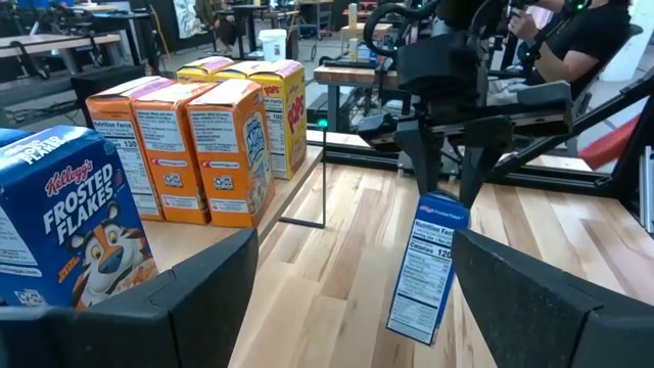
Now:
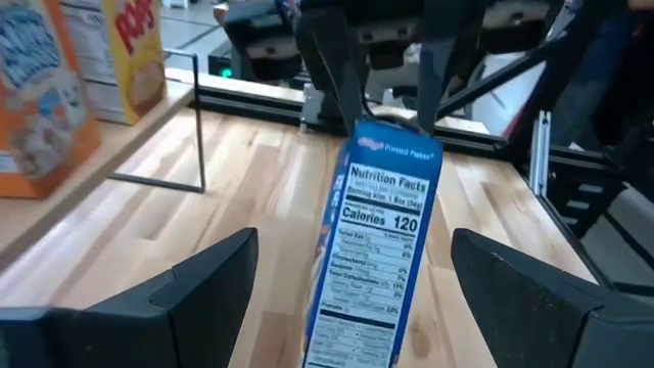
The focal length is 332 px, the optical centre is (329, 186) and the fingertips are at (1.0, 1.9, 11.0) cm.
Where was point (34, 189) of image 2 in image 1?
[252, 222]
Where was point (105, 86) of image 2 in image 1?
[278, 155]
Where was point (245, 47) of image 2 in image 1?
[370, 140]
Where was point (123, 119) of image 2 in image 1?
[285, 176]
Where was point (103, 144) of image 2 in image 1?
[276, 194]
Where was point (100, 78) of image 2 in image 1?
[276, 151]
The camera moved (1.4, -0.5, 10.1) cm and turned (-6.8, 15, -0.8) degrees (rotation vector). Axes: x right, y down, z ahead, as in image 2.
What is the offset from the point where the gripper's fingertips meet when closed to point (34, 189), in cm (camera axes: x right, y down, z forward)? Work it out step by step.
In image 1: (252, 222)
Lens distortion: small
With the camera's turn undone = (252, 222) rotated by (6.8, -15, 0.8) degrees = (152, 182)
Shift in x = 152 - 34 = 118 px
Pixels from centre = 152 - 329 = -177 px
Depth = (focal length * move right - pixels from centre * move ahead) / shift = (332 * 1.4 - (-177) * 10.1) / 118 = (464.8 - (-1787.7)) / 118 = 2252.5 / 118 = 19.1 cm
Right of the camera ~ -17.2 cm
Down from the camera ~ 0.2 cm
From the fingertips = (right, down, depth) - fingertips = (-17.2, 0.2, 19.1) - (1.0, 1.9, 11.0) = (-18.2, -1.7, 8.1) cm
If I closed now, would that point be between the fingertips? no
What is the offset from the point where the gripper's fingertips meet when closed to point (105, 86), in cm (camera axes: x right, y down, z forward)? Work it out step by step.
In image 1: (278, 155)
Lens distortion: small
With the camera's turn undone = (278, 155) rotated by (6.8, -15, 0.8) degrees = (182, 109)
Shift in x = 182 - 105 = 77 px
Pixels from centre = 182 - 329 = -147 px
Depth = (focal length * move right - pixels from centre * move ahead) / shift = (332 * 1.4 - (-147) * 10.1) / 77 = (464.8 - (-1484.7)) / 77 = 1949.5 / 77 = 25.3 cm
Right of the camera ~ -17.3 cm
Down from the camera ~ -7.7 cm
From the fingertips = (right, down, depth) - fingertips = (-17.3, -7.7, 25.3) - (1.0, 1.9, 11.0) = (-18.3, -9.6, 14.3) cm
If I closed now, would that point be between the fingertips? no
